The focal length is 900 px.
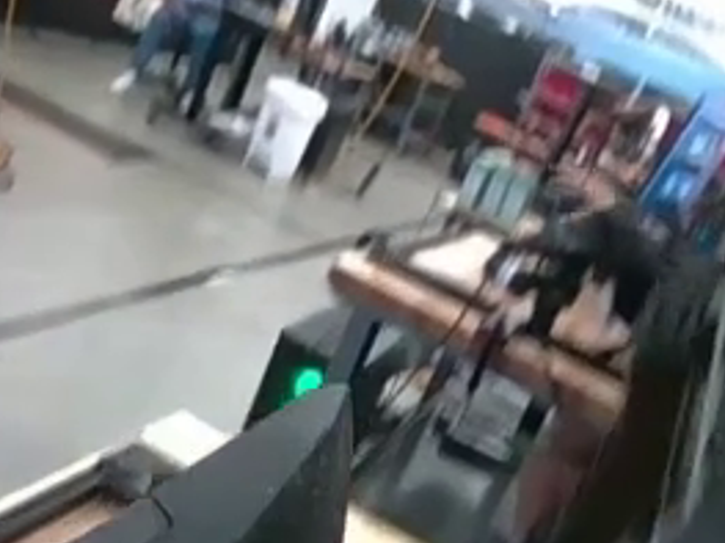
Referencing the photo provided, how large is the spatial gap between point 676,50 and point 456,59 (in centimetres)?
128.1

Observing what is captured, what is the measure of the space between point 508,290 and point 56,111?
4.132m

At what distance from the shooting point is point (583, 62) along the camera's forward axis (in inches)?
196.62

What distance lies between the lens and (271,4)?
18.246ft

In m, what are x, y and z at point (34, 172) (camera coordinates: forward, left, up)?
(4.386, 1.518, 0.466)

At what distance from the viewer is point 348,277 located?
1835 mm

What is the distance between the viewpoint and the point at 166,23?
5.672m

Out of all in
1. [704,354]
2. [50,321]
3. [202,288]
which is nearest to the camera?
[704,354]

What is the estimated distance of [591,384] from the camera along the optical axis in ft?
5.519

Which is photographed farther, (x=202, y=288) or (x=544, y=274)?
(x=202, y=288)

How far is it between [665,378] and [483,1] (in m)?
4.979

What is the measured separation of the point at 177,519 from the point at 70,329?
122.88 inches

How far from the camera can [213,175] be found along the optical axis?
539.6 centimetres

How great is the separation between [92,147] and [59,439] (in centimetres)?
295.5

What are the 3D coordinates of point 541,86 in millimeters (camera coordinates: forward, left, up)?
(5095, -1048, 1071)

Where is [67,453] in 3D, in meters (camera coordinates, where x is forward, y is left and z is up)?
(2.396, 0.749, -0.469)

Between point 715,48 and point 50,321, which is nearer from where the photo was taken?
point 50,321

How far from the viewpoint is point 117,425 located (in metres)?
2.600

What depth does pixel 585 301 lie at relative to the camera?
2037mm

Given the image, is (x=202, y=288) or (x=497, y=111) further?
(x=497, y=111)

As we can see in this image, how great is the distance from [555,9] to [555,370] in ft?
12.367

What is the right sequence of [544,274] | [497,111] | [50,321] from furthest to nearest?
[497,111], [50,321], [544,274]

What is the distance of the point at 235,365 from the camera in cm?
323.9
